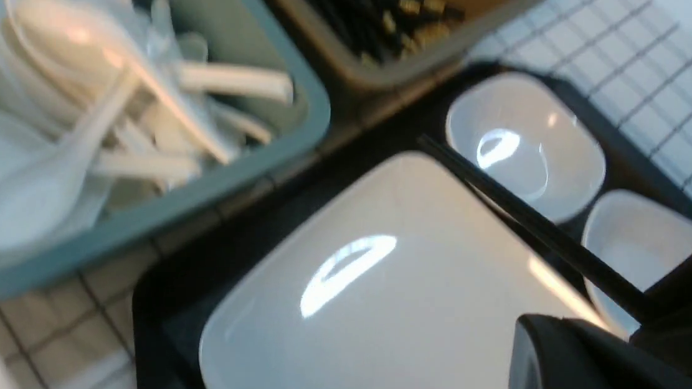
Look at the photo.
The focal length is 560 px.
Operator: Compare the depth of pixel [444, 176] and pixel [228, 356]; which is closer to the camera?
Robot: pixel [228, 356]
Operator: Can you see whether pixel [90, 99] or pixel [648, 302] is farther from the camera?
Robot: pixel [90, 99]
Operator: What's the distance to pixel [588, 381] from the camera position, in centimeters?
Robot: roughly 8.9 cm
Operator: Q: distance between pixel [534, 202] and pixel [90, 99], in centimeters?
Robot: roughly 33.4 cm
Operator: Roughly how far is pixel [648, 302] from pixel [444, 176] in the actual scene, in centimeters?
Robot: roughly 20.6 cm
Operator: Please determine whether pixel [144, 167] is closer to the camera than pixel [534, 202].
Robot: yes
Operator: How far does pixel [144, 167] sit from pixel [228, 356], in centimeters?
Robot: roughly 12.4 cm
